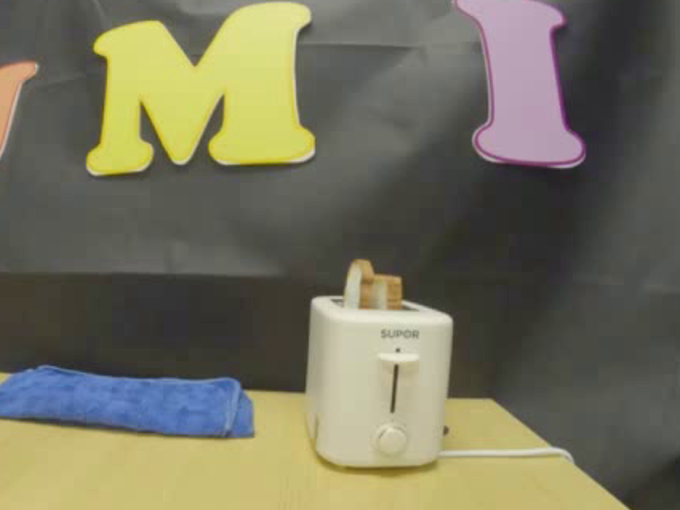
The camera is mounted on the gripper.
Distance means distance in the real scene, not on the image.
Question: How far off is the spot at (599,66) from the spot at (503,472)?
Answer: 61.9 cm

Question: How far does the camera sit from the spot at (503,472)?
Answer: 44.2 cm

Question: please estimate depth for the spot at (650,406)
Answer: 60.7 cm

